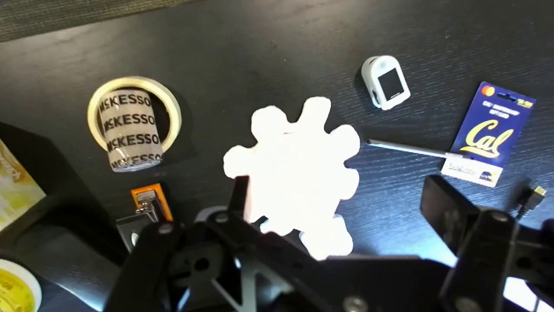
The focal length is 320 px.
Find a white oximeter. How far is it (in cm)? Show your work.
Location: (386, 82)
Opposite edges: (374, 56), (395, 105)
Size in the image = sqrt((395 - 374)^2 + (105 - 56)^2) = 53 px
Physical size ≈ 6.3 cm
Distance from the camera = focal length * physical size / size in the image = 320 * 6.3 / 53 = 38.0 cm
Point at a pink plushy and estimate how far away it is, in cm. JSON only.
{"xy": [298, 173], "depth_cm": 39.9}
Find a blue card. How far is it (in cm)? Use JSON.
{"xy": [491, 126], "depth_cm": 44.1}
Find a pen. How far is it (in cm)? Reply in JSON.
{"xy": [409, 149], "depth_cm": 42.8}
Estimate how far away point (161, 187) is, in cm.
39.7
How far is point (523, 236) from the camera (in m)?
0.111
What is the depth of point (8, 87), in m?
0.346
